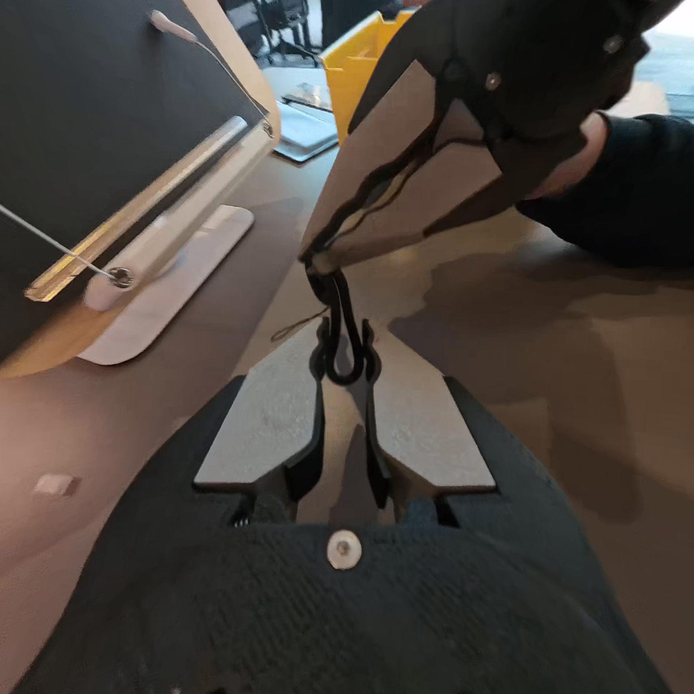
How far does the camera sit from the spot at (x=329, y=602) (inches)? 1.7 inches
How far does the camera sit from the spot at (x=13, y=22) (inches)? 5.8 inches
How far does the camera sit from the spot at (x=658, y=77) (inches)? 91.2 inches
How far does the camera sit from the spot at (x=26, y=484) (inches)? 7.6 inches
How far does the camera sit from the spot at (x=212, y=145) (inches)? 8.9 inches
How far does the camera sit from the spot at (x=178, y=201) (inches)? 7.9 inches
